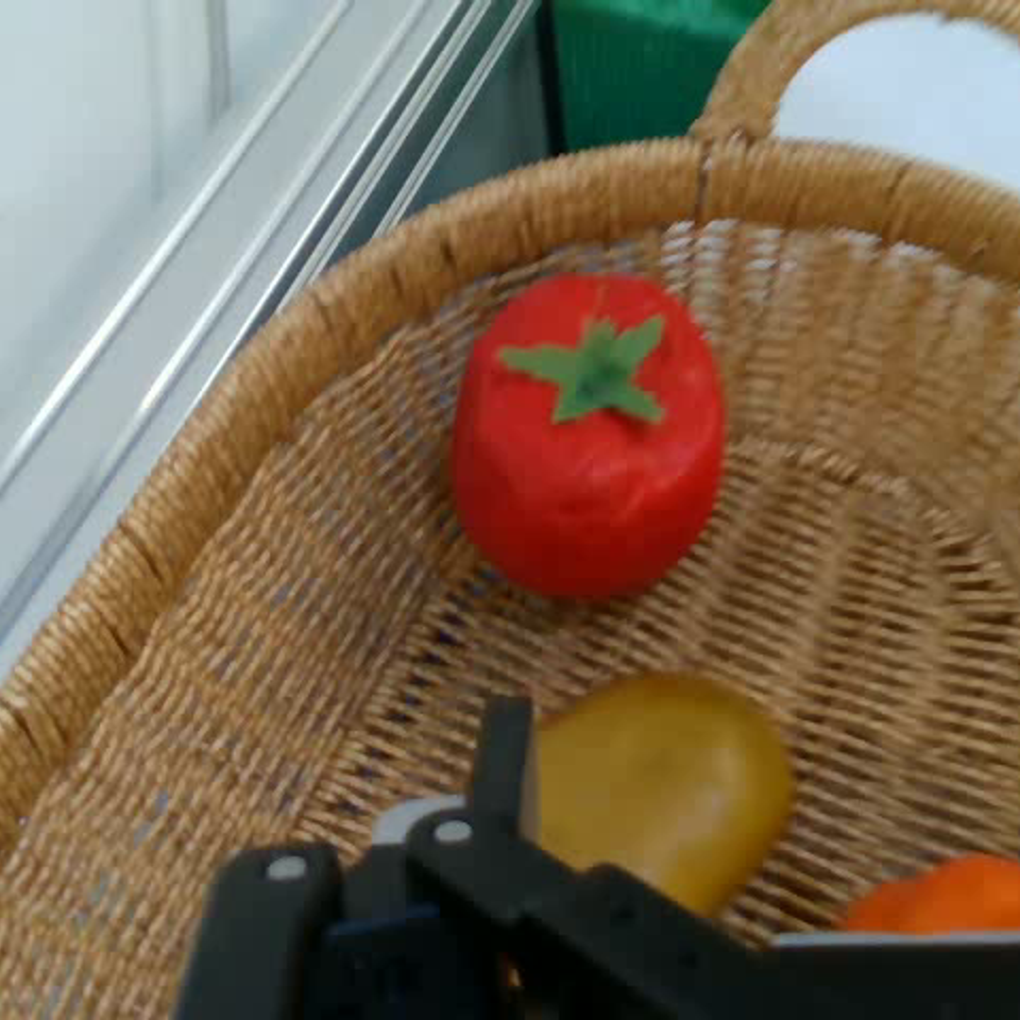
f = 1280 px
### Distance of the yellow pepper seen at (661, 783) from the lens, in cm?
25.4 cm

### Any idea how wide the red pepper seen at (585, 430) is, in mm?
62 mm

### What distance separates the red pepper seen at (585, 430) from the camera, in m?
0.285 m

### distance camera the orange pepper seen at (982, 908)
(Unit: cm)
23.0 cm

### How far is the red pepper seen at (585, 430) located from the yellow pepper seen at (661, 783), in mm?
79 mm

